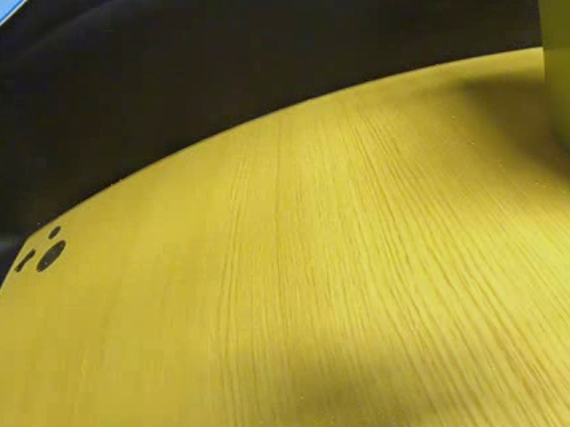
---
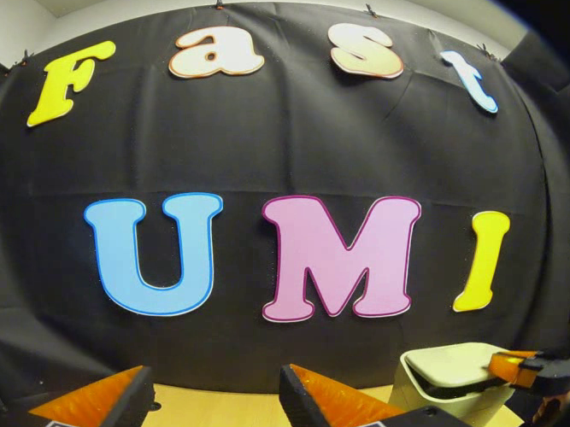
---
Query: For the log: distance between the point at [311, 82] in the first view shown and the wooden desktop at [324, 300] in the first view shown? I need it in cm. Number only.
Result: 35.8
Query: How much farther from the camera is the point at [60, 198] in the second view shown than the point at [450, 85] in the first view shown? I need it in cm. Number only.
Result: 7.5
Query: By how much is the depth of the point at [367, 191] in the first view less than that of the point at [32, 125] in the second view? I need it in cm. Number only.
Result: 22.7
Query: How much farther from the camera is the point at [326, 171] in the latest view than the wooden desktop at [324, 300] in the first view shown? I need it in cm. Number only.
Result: 36.2
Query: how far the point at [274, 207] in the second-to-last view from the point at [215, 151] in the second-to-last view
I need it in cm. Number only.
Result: 19.6
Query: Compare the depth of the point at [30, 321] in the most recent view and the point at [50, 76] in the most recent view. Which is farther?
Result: point at [50, 76] in the most recent view
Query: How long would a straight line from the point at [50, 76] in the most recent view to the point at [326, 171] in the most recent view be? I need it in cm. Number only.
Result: 94.0
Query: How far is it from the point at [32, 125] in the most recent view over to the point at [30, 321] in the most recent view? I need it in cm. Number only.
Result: 68.3
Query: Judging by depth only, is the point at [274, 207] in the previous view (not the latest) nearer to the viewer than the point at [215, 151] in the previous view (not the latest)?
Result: yes
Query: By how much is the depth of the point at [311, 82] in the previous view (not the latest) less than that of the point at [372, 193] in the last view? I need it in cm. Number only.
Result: 9.5
